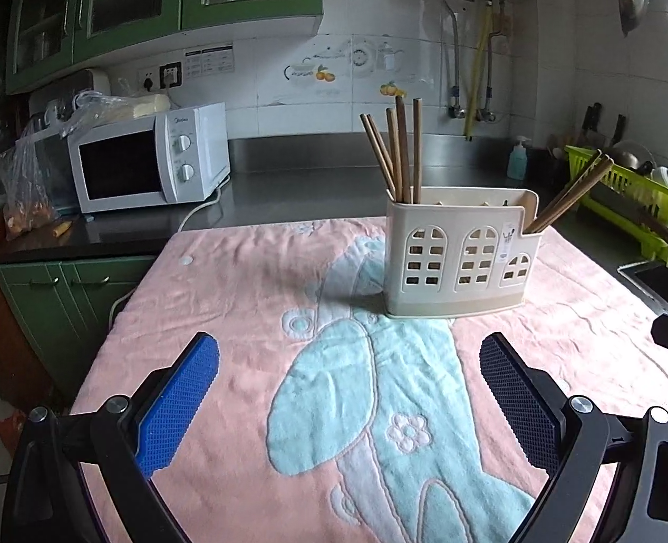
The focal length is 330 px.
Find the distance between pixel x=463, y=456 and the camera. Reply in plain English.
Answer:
That's 22.1 cm.
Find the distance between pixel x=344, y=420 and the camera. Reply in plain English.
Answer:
That's 26.2 cm.
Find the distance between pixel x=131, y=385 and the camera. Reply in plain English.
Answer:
That's 27.8 cm.
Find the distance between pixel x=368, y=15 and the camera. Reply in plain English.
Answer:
That's 84.2 cm.
